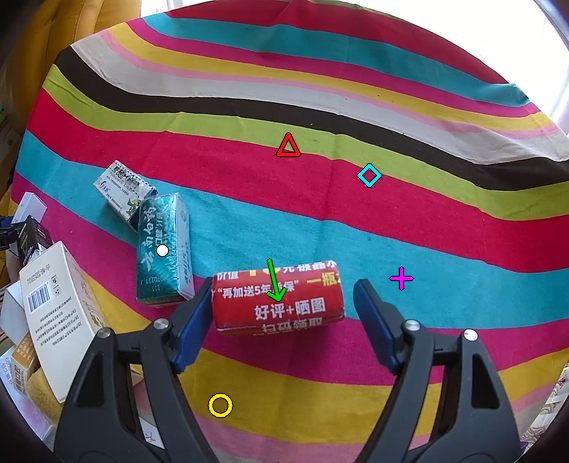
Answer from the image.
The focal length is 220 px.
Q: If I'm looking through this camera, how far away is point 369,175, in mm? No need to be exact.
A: 183 millimetres
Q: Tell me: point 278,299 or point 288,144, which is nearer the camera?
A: Point 278,299
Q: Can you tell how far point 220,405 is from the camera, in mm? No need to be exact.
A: 90 millimetres
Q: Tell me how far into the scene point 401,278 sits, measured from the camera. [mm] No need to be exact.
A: 136 millimetres
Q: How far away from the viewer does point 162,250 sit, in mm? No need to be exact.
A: 110 millimetres
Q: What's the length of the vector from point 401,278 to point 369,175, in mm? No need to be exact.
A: 93 millimetres
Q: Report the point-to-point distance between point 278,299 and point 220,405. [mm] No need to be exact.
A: 83 millimetres
